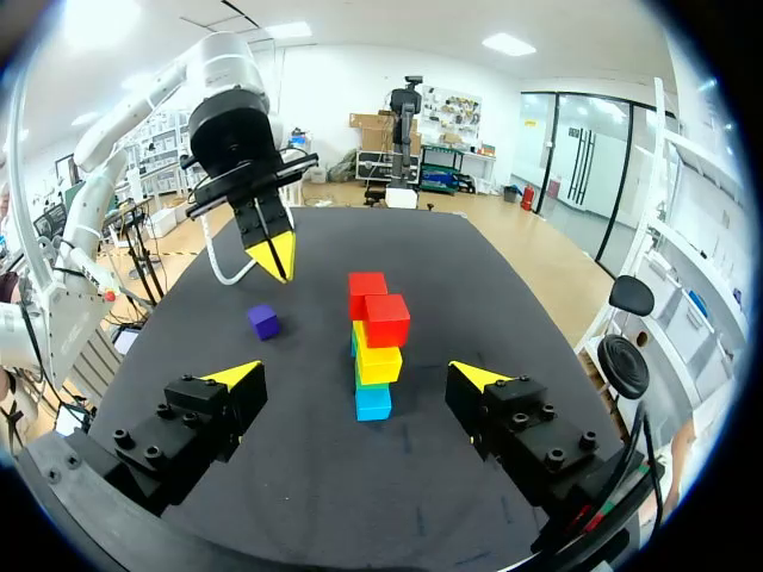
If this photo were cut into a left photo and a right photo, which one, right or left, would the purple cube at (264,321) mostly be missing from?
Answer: Right
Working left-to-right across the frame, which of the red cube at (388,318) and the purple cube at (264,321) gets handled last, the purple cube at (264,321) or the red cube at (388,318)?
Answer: The red cube
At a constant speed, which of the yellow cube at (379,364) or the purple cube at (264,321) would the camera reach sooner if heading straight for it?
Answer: The yellow cube
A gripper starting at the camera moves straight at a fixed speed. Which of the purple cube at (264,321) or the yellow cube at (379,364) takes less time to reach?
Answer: The yellow cube
